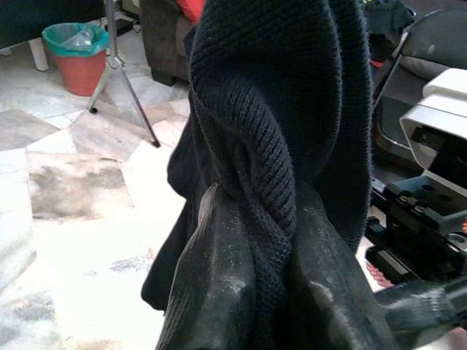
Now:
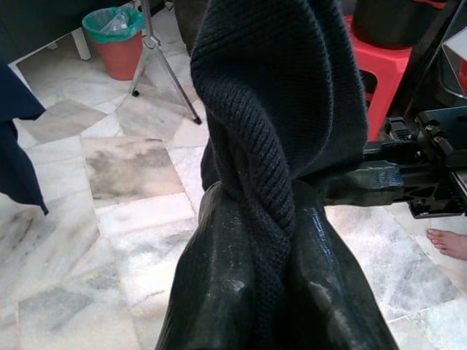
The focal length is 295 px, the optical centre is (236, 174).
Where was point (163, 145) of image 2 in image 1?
[118, 165]
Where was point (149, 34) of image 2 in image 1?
[113, 54]
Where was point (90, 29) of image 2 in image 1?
[51, 41]
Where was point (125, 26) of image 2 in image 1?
[88, 43]
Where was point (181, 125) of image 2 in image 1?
[138, 147]
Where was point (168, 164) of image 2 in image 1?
[122, 185]
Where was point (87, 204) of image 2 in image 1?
[26, 223]
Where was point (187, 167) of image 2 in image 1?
[141, 190]
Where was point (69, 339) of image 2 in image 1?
out of view
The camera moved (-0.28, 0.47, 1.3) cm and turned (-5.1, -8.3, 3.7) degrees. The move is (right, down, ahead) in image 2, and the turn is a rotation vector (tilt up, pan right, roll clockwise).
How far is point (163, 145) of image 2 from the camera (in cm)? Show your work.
Match in image 1: (118, 165)
Lens distortion: small
With the camera's turn undone = (118, 165) rotated by (5.1, 8.3, -3.7) degrees = (164, 146)
Shift in x = 164 - 163 = 1 px, too small to triangulate
Estimated depth: about 120.4 cm
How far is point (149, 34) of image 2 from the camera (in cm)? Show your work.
Match in image 1: (113, 54)
Lens distortion: small
With the camera's turn undone = (113, 54) rotated by (5.1, 8.3, -3.7) degrees = (149, 36)
Shift in y = 36 - 34 = 2 px, too small to triangulate
Estimated depth: about 111.9 cm
